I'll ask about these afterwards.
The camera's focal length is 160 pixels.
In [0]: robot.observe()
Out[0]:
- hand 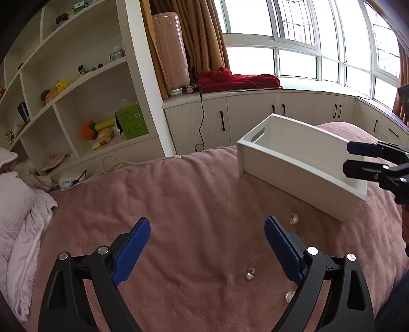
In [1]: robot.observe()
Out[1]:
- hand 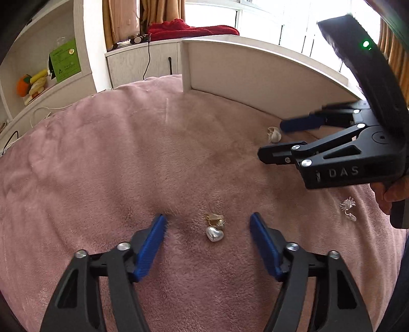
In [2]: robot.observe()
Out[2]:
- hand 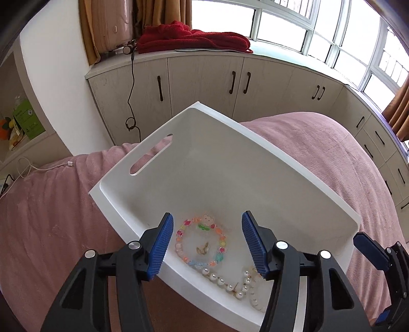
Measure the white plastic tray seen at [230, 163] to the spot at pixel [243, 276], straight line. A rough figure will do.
Approx. 0.17 m.
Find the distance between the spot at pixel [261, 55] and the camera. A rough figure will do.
Approx. 0.56 m.
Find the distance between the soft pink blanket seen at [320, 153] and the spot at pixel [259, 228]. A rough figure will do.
Approx. 0.32 m.
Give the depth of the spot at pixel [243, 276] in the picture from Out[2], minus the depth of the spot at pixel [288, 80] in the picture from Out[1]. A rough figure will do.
0.03 m.
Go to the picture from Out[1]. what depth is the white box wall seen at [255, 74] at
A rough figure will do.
Approx. 0.18 m.
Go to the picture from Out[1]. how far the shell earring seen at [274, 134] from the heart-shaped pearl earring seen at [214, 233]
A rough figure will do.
Approx. 0.14 m.
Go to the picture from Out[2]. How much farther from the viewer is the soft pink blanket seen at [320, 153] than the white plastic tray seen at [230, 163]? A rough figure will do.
Approx. 0.06 m.
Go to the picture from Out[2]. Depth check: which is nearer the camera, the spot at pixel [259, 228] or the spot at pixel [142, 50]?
The spot at pixel [259, 228].
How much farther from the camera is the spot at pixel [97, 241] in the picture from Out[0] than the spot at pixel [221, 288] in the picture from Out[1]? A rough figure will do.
0.21 m.
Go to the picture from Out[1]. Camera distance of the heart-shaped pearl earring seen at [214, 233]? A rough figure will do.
Approx. 0.11 m.
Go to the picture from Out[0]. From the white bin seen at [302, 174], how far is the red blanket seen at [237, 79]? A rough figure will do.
Approx. 0.83 m.
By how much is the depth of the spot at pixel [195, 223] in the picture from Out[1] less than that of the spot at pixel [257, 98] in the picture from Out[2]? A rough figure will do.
0.68 m.
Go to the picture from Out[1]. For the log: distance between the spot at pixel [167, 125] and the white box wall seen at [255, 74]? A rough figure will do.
Approx. 0.14 m.
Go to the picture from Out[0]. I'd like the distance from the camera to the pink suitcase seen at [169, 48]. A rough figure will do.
Approx. 0.70 m.
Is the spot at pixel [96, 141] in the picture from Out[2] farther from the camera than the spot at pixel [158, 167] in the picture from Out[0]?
Yes.
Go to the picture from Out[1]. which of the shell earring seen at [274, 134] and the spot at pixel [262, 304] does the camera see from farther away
The shell earring seen at [274, 134].
